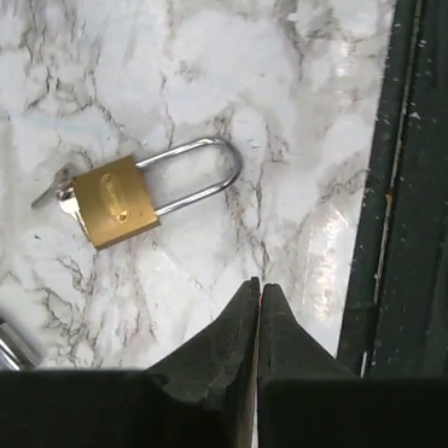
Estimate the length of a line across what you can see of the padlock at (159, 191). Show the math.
Physical span ~ 12.7 cm
Edges: (64, 211), (238, 176)
Apparent span = sqrt((238 - 64)**2 + (211 - 176)**2) = 177 px
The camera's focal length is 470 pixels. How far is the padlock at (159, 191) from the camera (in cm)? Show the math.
Depth = focal length * physical span / apparent span = 470 * 12.7 / 177 = 33.7 cm
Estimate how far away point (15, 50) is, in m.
0.319
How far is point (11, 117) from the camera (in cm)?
32.4
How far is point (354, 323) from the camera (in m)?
0.379
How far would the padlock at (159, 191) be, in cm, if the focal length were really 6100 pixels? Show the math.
Depth = focal length * physical span / apparent span = 6100 * 12.7 / 177 = 437.7 cm
